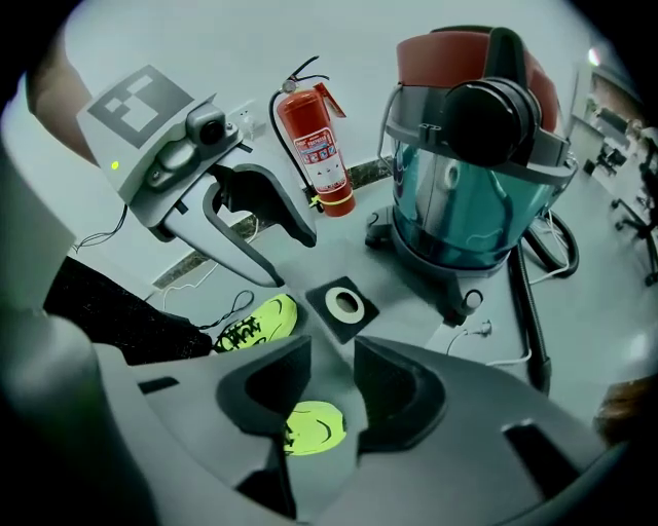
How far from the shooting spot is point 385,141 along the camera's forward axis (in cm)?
49.0

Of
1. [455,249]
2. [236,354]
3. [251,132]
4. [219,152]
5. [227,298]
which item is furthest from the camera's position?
[227,298]

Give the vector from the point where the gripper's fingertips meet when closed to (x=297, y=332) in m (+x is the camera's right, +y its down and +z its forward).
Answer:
(-0.077, 0.139, 0.281)

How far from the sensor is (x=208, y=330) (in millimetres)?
476

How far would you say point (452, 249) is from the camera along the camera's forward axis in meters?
0.227

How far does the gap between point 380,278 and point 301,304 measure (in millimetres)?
230

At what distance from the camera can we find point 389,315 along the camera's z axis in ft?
1.095

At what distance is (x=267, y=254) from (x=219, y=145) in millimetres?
521

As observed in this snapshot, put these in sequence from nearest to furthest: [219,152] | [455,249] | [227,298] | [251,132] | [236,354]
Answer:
[236,354] → [219,152] → [455,249] → [251,132] → [227,298]

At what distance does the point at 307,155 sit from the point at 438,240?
0.396m

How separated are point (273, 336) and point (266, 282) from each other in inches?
11.95

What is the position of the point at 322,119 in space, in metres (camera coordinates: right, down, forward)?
(-0.017, -0.370, 0.319)

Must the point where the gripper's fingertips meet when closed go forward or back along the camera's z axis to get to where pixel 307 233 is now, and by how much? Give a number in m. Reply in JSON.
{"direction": "forward", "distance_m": 0.027}

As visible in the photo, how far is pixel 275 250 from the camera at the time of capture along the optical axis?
1.898ft

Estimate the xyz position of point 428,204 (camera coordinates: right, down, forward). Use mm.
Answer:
(152, -86, 205)

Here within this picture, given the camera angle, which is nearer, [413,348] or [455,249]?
[413,348]

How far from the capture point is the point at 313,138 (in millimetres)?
345

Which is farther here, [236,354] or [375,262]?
[375,262]

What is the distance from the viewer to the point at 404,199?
251 millimetres

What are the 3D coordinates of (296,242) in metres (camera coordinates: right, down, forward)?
(-0.119, -0.067, 0.561)

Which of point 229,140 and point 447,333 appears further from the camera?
point 447,333

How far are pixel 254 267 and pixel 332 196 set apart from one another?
1.520 ft

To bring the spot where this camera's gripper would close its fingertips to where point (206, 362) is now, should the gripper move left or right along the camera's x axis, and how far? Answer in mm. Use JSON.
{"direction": "left", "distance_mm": 48}

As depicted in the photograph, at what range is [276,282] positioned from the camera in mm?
116

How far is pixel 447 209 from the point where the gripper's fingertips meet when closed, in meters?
0.230

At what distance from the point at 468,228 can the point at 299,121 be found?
0.440 meters

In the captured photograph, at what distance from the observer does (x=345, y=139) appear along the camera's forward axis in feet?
1.538
